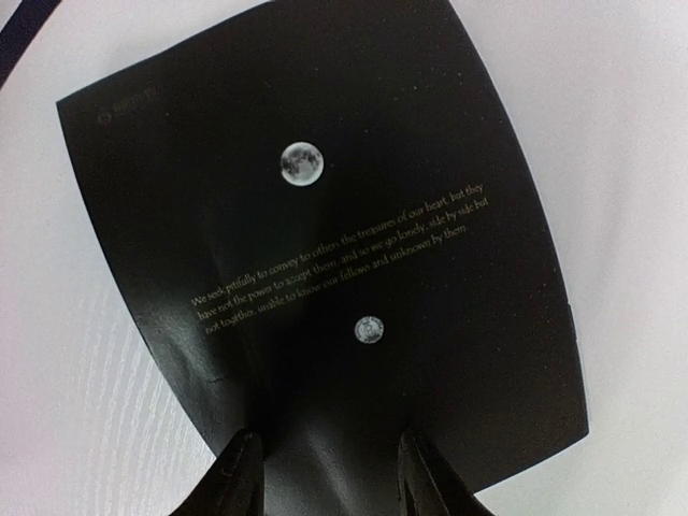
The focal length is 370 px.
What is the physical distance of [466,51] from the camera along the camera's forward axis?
0.279 feet

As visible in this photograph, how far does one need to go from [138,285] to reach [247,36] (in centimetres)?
7.2

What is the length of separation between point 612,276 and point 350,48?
0.333 ft

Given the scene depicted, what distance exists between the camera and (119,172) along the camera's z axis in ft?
0.28

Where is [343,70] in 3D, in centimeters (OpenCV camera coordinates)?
(0.2, -4.7, 8.5)

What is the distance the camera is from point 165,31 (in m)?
0.09

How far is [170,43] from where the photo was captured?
0.281ft

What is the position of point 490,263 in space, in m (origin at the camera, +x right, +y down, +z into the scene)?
(0.040, 0.001, 0.090)

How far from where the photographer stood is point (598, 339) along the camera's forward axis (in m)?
0.10

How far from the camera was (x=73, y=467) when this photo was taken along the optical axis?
0.315 feet

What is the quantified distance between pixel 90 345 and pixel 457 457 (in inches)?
4.51

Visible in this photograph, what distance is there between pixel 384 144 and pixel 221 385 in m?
0.07

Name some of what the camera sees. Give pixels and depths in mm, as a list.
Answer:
- black notebook (323, 247): 89 mm

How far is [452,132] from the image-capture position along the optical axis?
0.284 feet

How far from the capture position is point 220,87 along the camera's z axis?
8.5 cm
